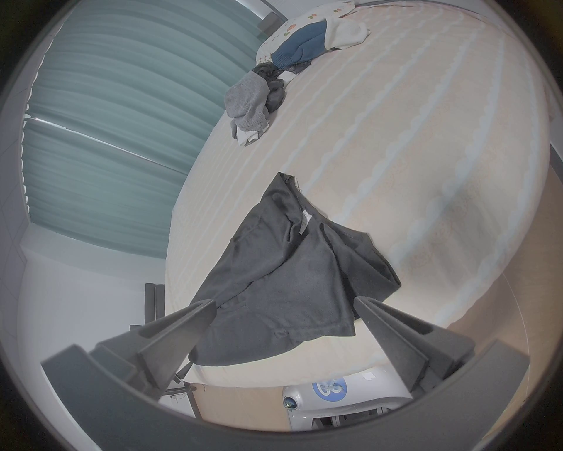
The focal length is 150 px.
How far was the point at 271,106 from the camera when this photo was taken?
360mm

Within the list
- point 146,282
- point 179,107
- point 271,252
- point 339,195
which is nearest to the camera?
point 339,195

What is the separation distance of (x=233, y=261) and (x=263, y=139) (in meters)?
0.312

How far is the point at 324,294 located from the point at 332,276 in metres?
0.021

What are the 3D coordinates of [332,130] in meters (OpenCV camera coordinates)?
(0.084, -0.154, 0.215)

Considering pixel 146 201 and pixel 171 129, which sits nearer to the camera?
pixel 171 129

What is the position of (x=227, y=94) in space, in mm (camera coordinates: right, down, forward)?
(-157, -385, 345)

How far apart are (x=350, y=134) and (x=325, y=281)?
0.206 m

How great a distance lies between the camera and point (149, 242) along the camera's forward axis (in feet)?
6.319

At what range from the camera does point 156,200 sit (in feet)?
5.077

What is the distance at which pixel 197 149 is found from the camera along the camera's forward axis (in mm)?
1349

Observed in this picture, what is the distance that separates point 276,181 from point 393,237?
0.201 metres

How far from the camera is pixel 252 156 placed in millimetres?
376

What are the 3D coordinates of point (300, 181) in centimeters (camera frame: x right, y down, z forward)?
(3.1, -7.2, 24.0)

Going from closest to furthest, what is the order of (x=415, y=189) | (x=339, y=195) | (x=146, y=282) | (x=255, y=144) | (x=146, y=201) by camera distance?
(x=415, y=189), (x=339, y=195), (x=255, y=144), (x=146, y=201), (x=146, y=282)

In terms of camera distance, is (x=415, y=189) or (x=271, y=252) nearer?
(x=415, y=189)

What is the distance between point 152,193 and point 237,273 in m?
1.941

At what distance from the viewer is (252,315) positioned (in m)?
0.226

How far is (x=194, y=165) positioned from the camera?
3.764 feet

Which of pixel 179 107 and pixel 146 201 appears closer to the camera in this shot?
pixel 179 107

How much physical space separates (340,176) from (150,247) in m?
2.880

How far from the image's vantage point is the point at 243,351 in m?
0.222

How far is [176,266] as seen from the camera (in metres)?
0.697
